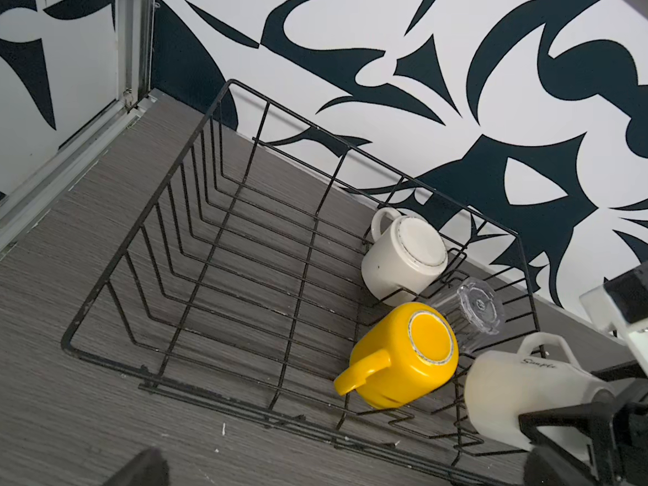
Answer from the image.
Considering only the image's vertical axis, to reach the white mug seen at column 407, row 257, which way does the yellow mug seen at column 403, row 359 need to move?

Up.

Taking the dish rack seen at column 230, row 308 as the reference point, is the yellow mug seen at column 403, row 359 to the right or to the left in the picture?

Right.

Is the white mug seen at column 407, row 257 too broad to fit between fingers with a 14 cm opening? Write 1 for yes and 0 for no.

0

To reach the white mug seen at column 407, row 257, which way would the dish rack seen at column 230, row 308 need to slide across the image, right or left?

Right.

